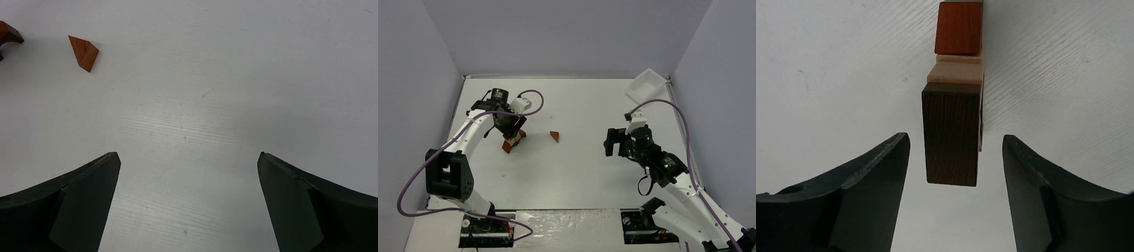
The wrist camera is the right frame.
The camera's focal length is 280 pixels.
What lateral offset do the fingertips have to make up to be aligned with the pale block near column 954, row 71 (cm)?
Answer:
0.1 centimeters to the left.
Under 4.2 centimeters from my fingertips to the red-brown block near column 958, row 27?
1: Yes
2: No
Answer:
2
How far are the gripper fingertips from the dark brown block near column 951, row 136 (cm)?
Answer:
0.3 centimeters.
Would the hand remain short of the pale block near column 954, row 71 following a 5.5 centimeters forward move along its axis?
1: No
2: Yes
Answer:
1
